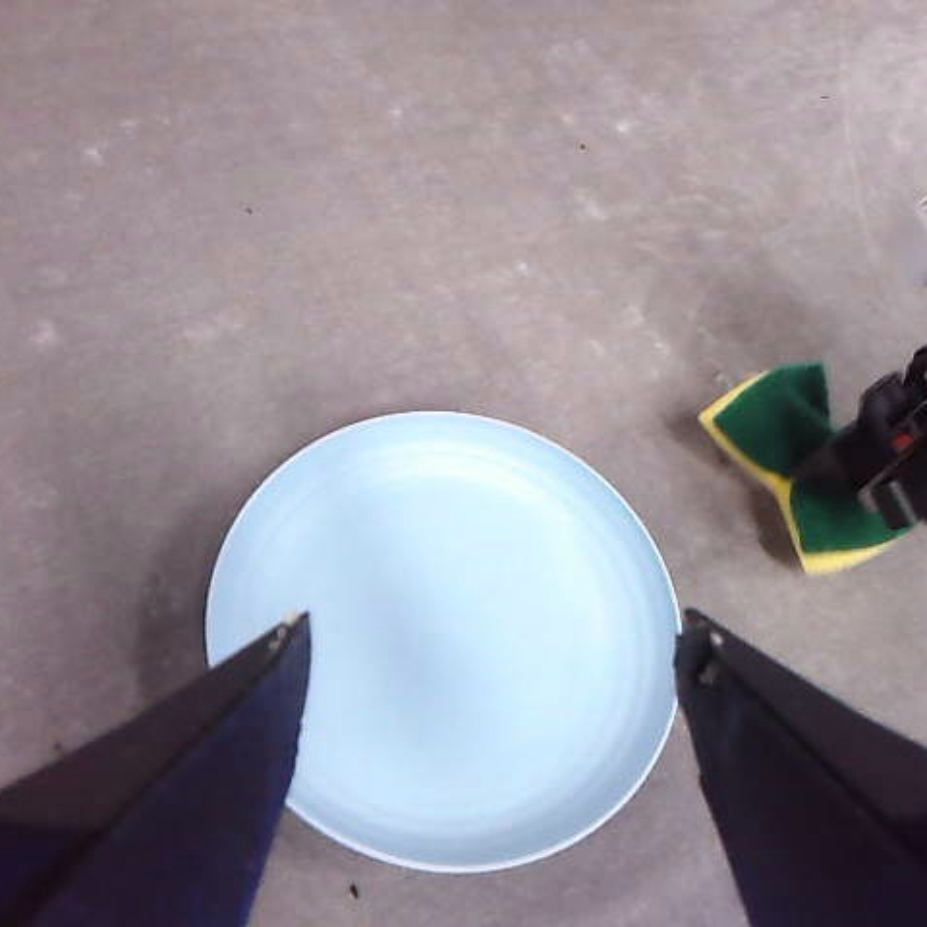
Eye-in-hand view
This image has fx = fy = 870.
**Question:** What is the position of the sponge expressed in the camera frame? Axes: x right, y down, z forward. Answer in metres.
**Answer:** 0.141, -0.021, 0.450

